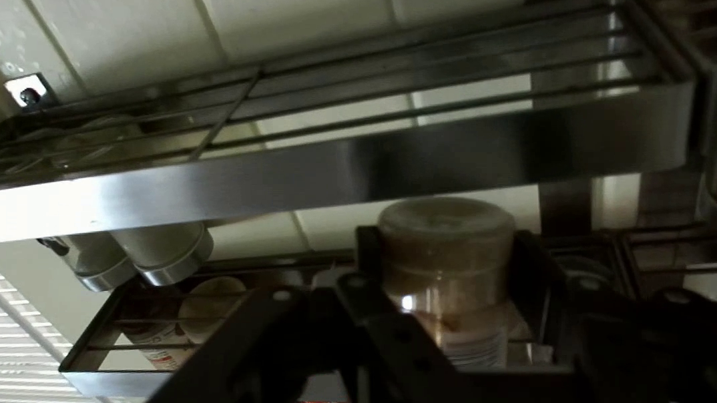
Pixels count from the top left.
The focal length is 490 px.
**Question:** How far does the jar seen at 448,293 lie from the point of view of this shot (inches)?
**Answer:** 6.1 inches or so.

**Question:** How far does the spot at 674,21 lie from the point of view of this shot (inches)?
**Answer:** 6.4 inches or so.

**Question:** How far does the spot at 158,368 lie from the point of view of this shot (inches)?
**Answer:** 11.1 inches or so.

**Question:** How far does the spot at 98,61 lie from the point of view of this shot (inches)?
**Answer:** 9.4 inches or so.

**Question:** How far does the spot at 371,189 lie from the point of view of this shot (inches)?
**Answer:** 6.7 inches or so.

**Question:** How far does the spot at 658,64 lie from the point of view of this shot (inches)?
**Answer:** 5.7 inches or so.

